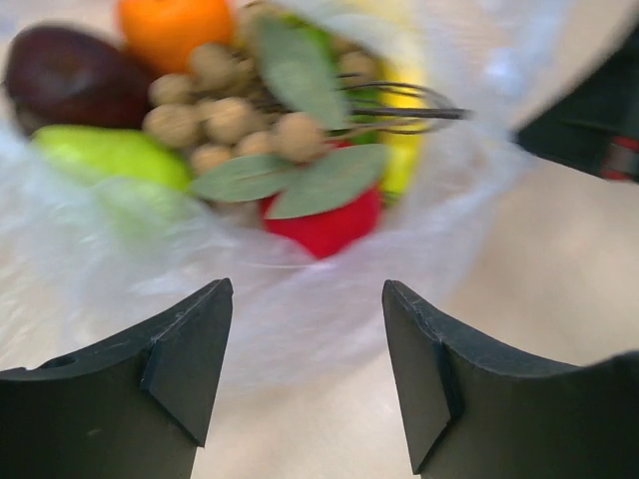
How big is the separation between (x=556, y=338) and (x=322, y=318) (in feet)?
0.560

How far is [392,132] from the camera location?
230mm

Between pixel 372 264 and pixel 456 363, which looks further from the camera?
pixel 372 264

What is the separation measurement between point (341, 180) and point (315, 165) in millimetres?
16

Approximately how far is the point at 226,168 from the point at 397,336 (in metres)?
0.123

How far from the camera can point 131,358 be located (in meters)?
0.076

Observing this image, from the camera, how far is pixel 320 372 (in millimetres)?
253

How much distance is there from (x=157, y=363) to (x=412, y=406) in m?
0.068

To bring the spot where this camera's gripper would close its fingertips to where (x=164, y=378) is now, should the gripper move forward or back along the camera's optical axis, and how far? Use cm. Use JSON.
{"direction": "back", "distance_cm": 6.1}

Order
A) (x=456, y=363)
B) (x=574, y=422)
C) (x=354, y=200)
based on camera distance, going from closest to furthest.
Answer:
(x=574, y=422), (x=456, y=363), (x=354, y=200)

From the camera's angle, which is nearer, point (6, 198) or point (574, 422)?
point (574, 422)

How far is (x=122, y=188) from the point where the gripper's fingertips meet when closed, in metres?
0.115

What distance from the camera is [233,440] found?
0.774ft

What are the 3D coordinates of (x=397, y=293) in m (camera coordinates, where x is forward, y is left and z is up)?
(0.129, -0.025, -0.016)

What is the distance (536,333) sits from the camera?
0.279 meters

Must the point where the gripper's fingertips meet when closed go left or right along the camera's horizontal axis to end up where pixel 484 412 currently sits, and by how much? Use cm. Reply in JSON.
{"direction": "right", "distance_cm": 3.1}

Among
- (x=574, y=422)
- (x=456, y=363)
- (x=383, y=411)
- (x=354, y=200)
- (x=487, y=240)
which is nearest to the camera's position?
(x=574, y=422)

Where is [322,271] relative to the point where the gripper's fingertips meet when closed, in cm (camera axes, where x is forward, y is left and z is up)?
(12.2, -0.6, -0.2)

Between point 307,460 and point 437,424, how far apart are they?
0.183m

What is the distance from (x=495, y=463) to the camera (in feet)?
0.207

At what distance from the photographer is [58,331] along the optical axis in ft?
0.788

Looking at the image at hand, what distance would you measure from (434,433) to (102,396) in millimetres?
68

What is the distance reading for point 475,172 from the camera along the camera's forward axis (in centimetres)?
30.9

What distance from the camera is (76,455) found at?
0.062 metres

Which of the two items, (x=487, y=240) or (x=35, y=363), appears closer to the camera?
(x=35, y=363)

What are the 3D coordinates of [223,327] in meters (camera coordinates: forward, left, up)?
(0.139, 0.035, -0.030)

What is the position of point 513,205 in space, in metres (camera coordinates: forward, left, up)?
(0.306, -0.150, 0.032)
